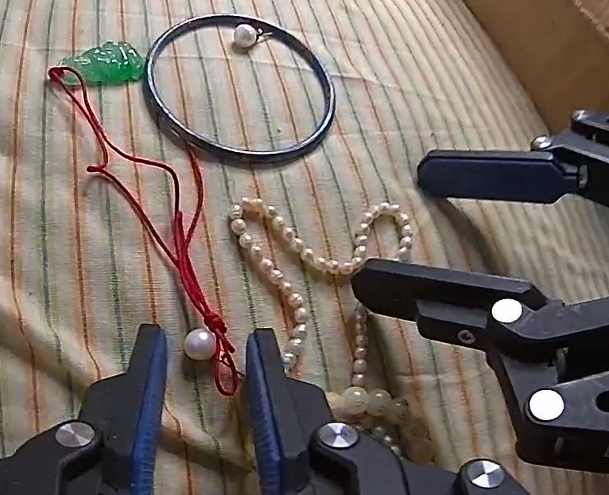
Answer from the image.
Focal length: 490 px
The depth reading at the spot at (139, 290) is 126 millimeters.
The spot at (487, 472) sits 75 millimeters from the camera.
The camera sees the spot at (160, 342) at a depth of 106 millimeters.
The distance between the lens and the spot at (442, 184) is 177 millimeters.
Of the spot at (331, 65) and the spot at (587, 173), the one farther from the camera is the spot at (331, 65).
